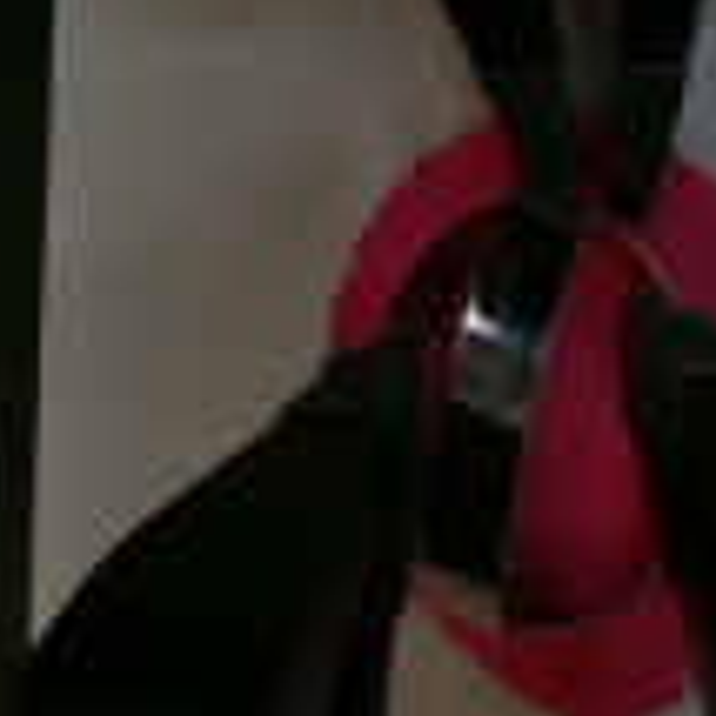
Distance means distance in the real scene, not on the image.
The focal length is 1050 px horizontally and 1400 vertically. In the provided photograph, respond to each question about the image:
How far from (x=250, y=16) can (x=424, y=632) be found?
10.7cm

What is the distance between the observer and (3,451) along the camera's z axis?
239 millimetres

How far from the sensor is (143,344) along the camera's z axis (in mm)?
233

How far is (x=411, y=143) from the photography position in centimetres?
22.1

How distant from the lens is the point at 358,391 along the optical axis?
0.12 m

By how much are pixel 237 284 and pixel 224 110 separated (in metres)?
0.03

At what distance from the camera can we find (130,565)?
89 mm

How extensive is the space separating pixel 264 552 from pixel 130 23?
0.567 feet

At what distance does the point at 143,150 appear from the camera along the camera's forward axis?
23.7 centimetres

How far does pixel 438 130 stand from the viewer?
0.22 meters

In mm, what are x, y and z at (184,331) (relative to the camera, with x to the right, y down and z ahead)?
(-37, -5, 231)

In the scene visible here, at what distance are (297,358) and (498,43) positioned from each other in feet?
0.25

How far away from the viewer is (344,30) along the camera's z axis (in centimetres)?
22.7

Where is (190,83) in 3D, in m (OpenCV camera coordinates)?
(-0.037, -0.046, 0.236)

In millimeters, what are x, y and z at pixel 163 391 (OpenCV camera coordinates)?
(-41, 5, 231)

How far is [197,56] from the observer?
0.24 m
